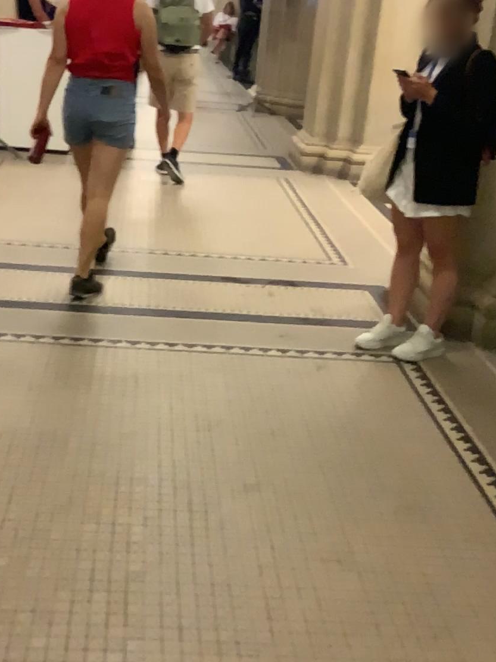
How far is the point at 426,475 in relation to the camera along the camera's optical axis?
3.15m

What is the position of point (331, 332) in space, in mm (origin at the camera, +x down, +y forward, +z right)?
(8, 4359, 380)

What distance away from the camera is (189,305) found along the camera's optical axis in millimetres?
4521

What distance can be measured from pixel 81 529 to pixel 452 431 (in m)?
1.49

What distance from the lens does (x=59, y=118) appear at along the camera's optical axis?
4463 mm

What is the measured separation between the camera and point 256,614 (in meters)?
2.36

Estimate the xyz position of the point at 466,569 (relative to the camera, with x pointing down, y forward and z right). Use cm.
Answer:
(64, 264, 59)

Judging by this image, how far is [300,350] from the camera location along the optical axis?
4.12 m

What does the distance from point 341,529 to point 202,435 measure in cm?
68

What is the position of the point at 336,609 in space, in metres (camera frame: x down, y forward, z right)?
(0.69, 2.41, 0.22)

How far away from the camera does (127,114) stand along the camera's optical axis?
4400mm

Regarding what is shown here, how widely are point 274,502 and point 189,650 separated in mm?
741

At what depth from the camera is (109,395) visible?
350 centimetres

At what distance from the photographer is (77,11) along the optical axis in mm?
4249

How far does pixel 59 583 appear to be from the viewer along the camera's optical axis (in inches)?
93.9
